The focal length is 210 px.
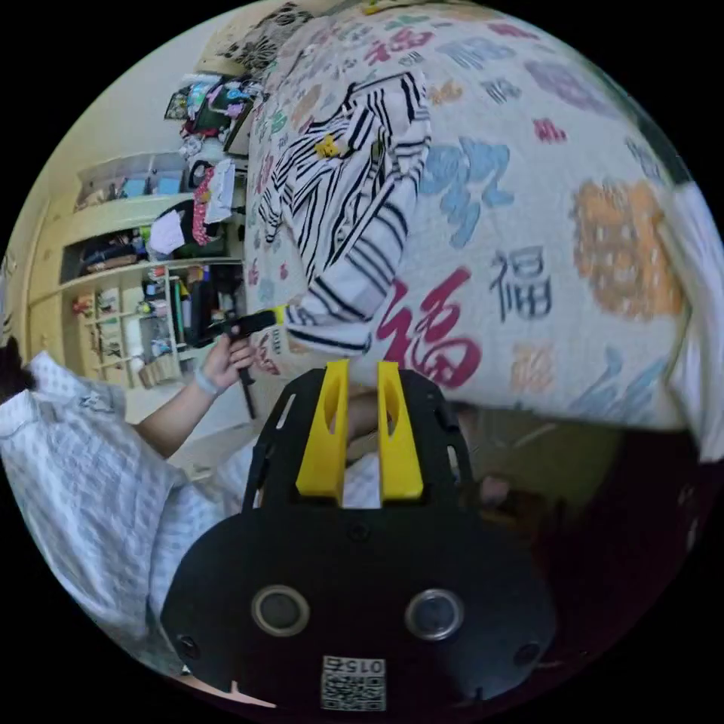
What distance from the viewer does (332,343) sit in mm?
400

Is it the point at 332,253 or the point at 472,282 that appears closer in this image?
the point at 472,282

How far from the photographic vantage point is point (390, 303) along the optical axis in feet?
1.101

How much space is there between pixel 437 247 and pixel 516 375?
201 millimetres

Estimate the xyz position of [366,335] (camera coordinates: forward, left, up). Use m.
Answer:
(0.382, -0.015, 0.057)

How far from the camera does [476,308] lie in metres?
0.243

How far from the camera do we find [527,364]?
21.0 cm

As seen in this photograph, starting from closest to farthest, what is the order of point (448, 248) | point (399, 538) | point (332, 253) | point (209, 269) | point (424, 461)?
point (399, 538)
point (424, 461)
point (448, 248)
point (332, 253)
point (209, 269)

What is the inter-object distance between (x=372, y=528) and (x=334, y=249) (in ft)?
1.425

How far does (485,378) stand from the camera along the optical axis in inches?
9.93

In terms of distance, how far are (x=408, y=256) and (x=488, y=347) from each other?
176 mm

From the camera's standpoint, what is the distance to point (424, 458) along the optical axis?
0.066 m

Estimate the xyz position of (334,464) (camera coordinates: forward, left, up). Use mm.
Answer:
(66, 8, -32)

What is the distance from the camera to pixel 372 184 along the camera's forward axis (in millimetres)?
282

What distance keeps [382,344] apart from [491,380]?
7.27 inches

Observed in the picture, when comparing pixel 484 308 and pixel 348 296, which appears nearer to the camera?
pixel 484 308

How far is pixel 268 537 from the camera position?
0.041 metres

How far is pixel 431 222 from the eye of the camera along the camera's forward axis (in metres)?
0.252

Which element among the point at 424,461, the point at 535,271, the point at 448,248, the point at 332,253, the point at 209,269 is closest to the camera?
the point at 424,461

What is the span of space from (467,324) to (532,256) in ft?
0.400

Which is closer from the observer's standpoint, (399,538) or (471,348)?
(399,538)

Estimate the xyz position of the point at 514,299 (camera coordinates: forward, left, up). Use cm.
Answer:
(20.6, -18.7, 8.0)

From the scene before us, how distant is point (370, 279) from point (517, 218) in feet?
0.748
